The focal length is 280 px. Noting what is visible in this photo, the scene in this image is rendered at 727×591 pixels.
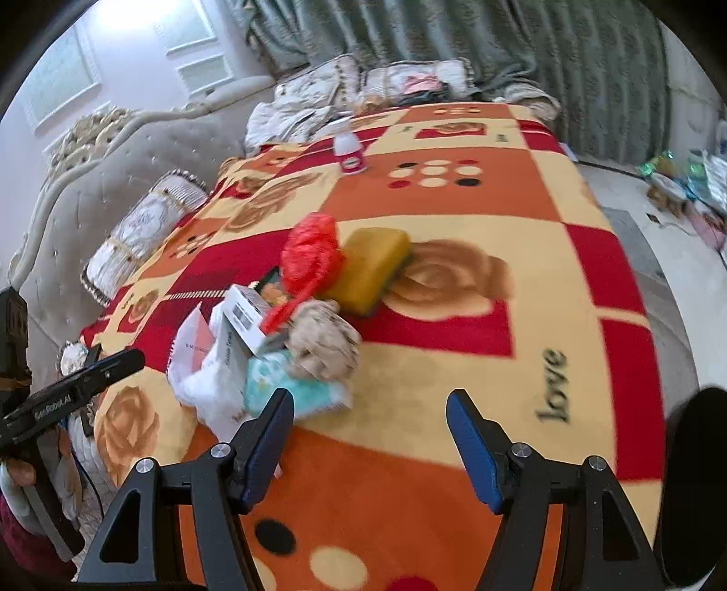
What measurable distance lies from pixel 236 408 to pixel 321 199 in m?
0.352

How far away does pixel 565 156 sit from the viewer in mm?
340

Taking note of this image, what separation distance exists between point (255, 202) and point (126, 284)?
552 mm

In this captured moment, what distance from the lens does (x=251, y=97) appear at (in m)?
1.296

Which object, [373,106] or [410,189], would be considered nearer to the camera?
[410,189]

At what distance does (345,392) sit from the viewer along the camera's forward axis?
17.8 centimetres

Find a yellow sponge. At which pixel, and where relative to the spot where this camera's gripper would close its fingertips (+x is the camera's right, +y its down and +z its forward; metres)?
(372, 264), offset (0.005, -0.086, 0.103)

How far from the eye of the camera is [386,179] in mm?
392

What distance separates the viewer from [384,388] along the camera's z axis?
0.194 meters

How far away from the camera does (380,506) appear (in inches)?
5.68

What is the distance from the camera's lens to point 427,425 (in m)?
0.169

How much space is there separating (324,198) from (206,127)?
1315 mm

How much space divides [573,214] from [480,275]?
0.546 ft

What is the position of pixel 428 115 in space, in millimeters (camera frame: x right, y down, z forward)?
(181, -598, 630)

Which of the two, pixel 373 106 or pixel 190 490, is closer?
pixel 190 490

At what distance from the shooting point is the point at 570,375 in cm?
15.5

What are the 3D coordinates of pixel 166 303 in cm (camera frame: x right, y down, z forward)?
(-32.8, -3.3, 37.6)

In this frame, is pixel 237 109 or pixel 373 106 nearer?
pixel 373 106
